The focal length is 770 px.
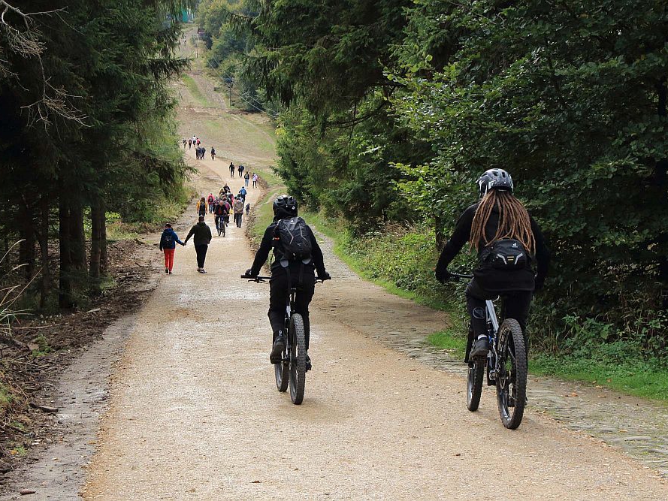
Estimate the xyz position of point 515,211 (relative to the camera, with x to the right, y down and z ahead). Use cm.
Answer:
(146, -32, 619)

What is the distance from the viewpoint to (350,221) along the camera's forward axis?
28495 millimetres

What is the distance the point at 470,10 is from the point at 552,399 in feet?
17.4

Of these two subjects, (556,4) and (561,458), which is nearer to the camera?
(561,458)

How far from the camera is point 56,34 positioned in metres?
13.4

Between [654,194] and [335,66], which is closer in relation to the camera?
[654,194]

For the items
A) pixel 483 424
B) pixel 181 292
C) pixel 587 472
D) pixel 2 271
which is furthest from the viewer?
pixel 181 292

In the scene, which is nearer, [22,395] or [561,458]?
[561,458]

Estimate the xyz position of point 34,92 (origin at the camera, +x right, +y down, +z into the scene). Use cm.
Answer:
(-508, -268, 1308)

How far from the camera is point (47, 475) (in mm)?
5482

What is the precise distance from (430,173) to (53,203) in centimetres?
921

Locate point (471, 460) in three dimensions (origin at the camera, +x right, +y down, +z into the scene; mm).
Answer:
(975, 1492, 5443)

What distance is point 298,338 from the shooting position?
23.6ft

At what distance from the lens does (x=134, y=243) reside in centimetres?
3553

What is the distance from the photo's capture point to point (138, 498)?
4.88 m

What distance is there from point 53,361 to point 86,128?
6.52 m

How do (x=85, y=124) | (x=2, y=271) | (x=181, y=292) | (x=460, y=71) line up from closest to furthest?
(x=460, y=71)
(x=85, y=124)
(x=2, y=271)
(x=181, y=292)

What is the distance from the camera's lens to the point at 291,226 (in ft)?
24.4

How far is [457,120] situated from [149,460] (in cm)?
569

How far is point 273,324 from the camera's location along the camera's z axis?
776 centimetres

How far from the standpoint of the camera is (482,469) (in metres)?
5.25

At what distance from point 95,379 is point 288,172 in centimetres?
3830

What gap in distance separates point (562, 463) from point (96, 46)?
1252 centimetres
